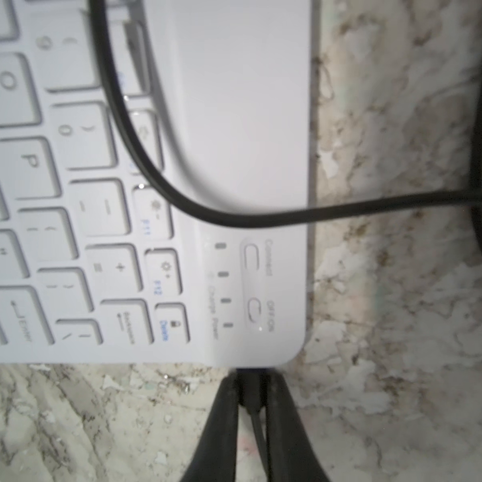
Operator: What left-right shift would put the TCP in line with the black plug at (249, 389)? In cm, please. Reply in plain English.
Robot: It's 0.1 centimetres to the right.
